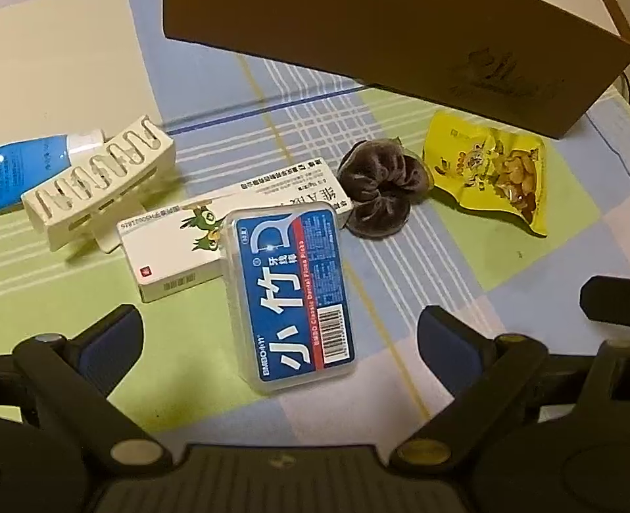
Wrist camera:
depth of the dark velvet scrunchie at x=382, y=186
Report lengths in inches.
11.5 in
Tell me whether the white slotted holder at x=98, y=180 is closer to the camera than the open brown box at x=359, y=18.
yep
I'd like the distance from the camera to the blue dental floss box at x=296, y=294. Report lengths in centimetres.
22.8 cm
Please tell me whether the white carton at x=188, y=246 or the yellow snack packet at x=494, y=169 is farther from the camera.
the yellow snack packet
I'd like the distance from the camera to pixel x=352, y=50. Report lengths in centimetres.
32.7 cm
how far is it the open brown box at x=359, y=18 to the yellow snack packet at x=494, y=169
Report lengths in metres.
0.141 m
